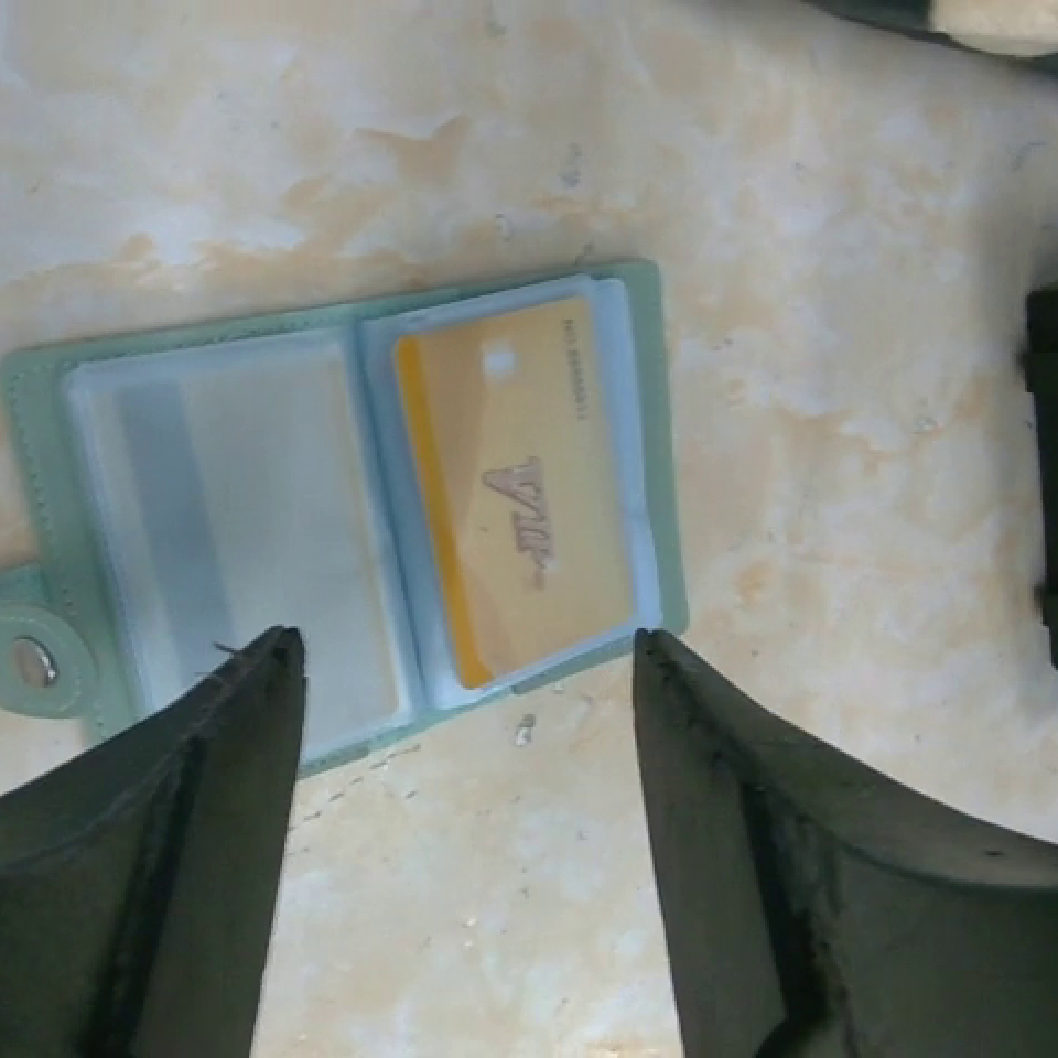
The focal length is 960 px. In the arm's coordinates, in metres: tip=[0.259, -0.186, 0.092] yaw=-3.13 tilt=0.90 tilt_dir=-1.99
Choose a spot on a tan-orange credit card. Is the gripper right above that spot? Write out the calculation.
Tan-orange credit card: at (501, 373)
Where the gripper would land: (320, 594)
Error right in the image ≈ 0.043 m
Error up in the image ≈ 0.051 m
Image right, in the arm's axes = (cos(yaw), sin(yaw)) = (cos(-3.13), sin(-3.13)) = (-1.000, -0.012)
Image up, in the arm's axes = (-sin(yaw), cos(yaw)) = (0.012, -1.000)
Move = error right · image right + error up · image up = 0.043 · (-1.000, -0.012) + 0.051 · (0.012, -1.000) = (-0.042, -0.052) m
New position = tip + move = (0.259, -0.186) + (-0.042, -0.052) = (0.217, -0.238) m
Distance to move = √((-0.042)² + (-0.052)²) = 0.067 m
Lined up (within 0.02 m)? 0.067 ≥ 0.02, so no
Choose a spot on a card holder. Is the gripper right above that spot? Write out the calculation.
Card holder: at (371, 472)
Where the gripper would land: (320, 594)
Error right in the image ≈ 0.011 m
Error up in the image ≈ 0.027 m
Image right, in the arm's axes = (cos(yaw), sin(yaw)) = (cos(-3.13), sin(-3.13)) = (-1.000, -0.012)
Image up, in the arm's axes = (-sin(yaw), cos(yaw)) = (0.012, -1.000)
Move = error right · image right + error up · image up = 0.011 · (-1.000, -0.012) + 0.027 · (0.012, -1.000) = (-0.011, -0.027) m
New position = tip + move = (0.259, -0.186) + (-0.011, -0.027) = (0.248, -0.213) m
Distance to move = √((-0.011)² + (-0.027)²) = 0.029 m
Lined up (within 0.02 m)? 0.029 ≥ 0.02, so no
